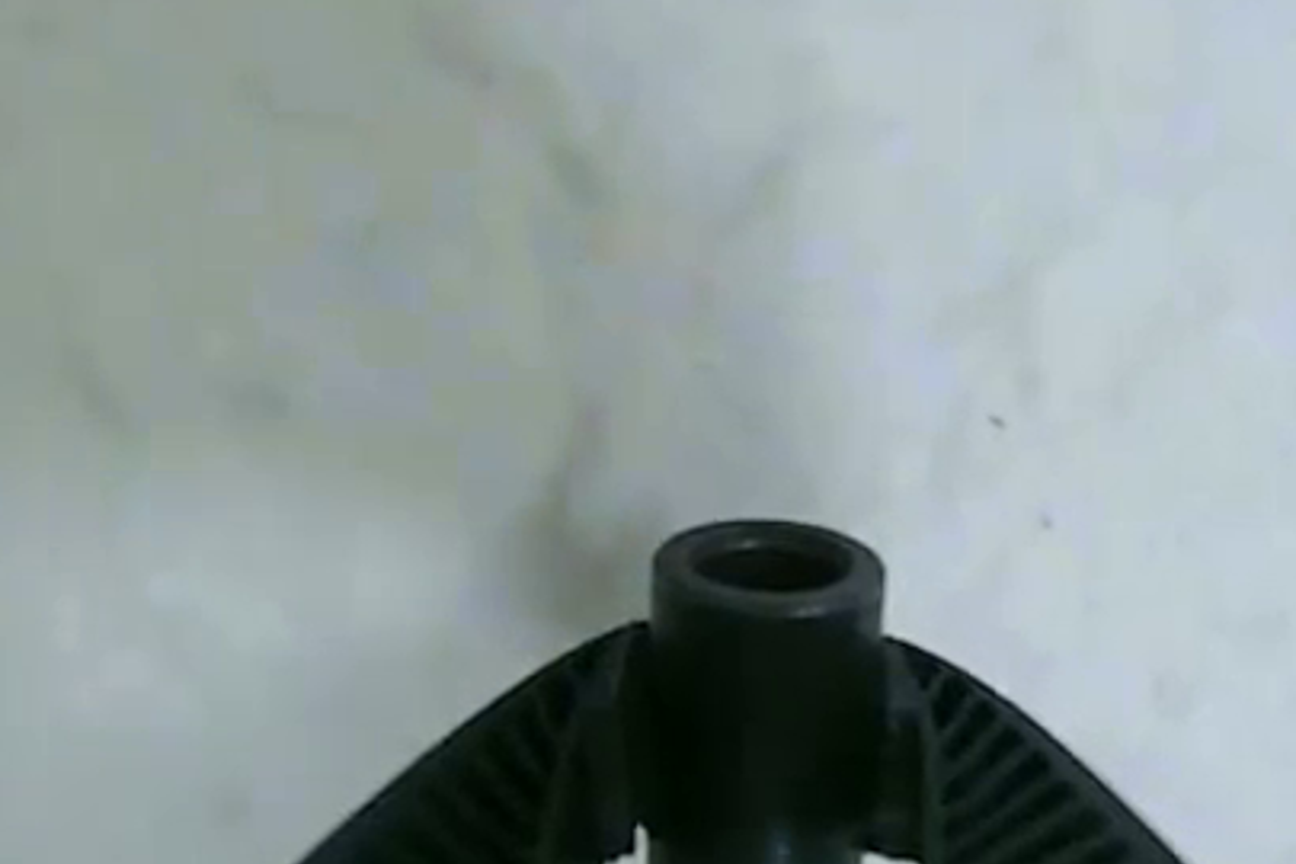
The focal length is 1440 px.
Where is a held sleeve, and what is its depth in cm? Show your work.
Position in the image: (769, 788)
Edges: (652, 757), (880, 763)
Span in the image = √((880 - 652)² + (763 - 757)²) = 228 px
Actual span ≈ 1.9 cm
Distance = focal length × actual span / span in the image = 1440 × 1.9 / 228 = 12.0 cm
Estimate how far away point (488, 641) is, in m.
0.141
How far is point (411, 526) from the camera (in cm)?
13.7
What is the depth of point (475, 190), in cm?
12.8
